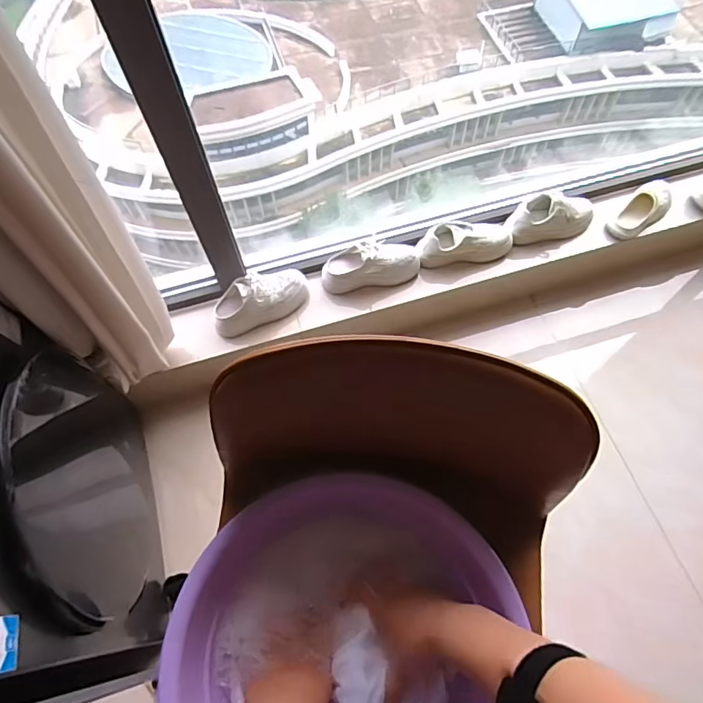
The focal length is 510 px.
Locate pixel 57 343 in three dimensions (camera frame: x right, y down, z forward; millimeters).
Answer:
(-579, -17, 997)

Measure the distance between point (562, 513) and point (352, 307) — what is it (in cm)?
77.2

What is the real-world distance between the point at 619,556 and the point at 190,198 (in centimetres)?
129.5

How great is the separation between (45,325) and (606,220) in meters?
1.476

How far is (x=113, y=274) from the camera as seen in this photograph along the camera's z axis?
911mm

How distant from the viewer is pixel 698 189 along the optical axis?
151.3 centimetres

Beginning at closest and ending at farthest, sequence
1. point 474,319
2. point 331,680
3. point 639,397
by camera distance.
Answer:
point 331,680, point 639,397, point 474,319

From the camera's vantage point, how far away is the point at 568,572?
122.9cm

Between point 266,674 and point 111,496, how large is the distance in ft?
2.639

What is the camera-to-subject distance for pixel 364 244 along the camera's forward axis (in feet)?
4.442

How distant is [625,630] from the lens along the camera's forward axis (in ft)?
3.869

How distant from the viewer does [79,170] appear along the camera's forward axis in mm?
728

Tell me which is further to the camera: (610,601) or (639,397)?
(639,397)

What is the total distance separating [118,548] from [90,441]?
0.939 feet

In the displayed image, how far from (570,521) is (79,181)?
125.2 cm

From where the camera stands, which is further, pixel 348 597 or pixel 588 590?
pixel 588 590

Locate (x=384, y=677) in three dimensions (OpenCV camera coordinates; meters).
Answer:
(0.031, 0.311, 0.484)

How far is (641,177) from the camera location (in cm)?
159.2

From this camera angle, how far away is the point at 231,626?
0.511 m

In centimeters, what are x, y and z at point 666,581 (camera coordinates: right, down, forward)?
(74.6, 54.6, 120.1)

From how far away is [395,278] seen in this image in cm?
141.2

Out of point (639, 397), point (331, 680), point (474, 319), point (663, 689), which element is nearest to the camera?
point (331, 680)

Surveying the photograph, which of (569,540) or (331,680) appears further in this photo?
(569,540)
